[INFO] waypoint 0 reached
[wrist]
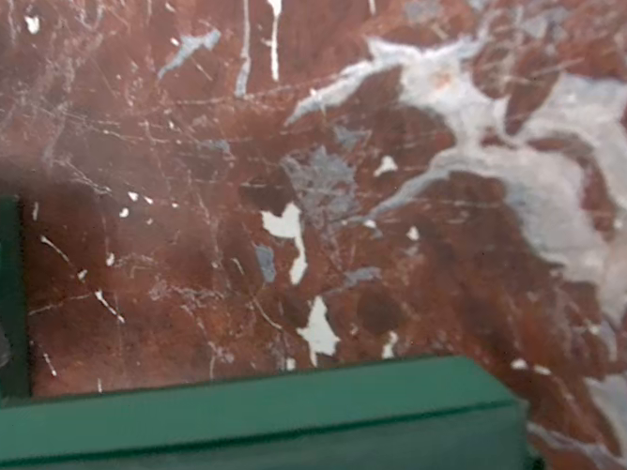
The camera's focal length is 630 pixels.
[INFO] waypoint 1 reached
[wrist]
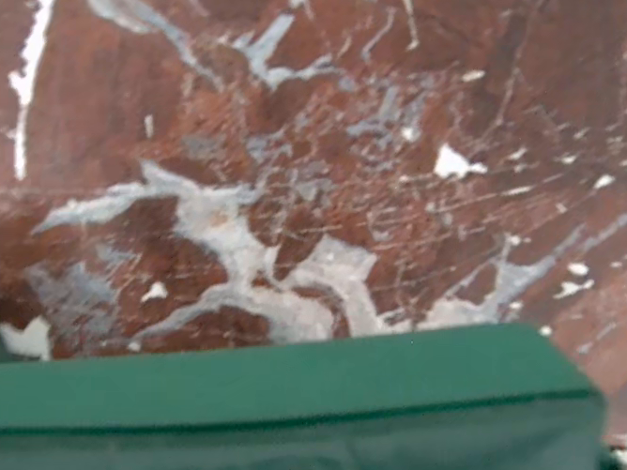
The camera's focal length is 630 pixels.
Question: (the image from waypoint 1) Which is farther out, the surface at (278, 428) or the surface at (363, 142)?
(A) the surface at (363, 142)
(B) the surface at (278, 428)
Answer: A

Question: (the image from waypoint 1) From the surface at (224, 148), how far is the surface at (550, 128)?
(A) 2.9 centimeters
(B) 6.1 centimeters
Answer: B

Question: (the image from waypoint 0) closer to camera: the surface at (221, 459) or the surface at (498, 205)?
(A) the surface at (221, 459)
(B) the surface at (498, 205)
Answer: A

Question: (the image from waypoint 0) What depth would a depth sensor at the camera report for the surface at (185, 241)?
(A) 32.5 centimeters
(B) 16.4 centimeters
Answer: B

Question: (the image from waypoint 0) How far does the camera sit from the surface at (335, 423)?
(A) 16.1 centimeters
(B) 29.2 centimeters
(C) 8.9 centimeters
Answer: C

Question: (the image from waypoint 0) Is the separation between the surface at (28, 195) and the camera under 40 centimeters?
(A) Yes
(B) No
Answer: A

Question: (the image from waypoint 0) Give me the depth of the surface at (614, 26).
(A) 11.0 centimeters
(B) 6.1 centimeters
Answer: A

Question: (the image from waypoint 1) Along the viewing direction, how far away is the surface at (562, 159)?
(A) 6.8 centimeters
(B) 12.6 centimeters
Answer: B

